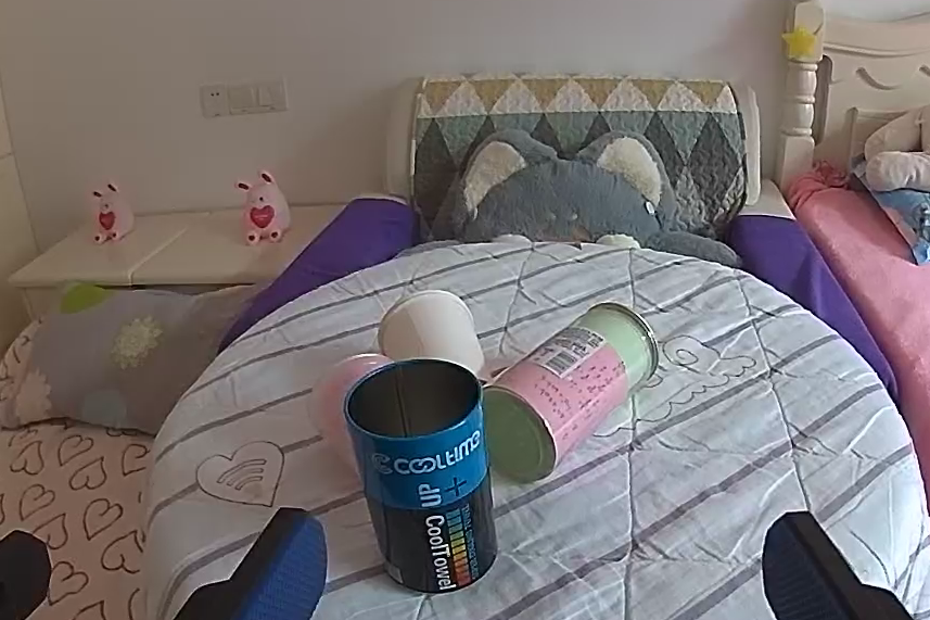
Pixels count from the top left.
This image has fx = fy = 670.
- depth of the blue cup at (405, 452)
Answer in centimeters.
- roughly 28.5 centimeters
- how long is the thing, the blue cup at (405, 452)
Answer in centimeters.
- roughly 12.1 centimeters
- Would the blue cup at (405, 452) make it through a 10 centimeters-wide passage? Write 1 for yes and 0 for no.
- 1
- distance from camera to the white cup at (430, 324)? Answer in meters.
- roughly 0.464 meters
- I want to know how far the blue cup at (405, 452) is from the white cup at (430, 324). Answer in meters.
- roughly 0.190 meters
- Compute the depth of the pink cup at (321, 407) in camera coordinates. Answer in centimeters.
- roughly 40.7 centimeters
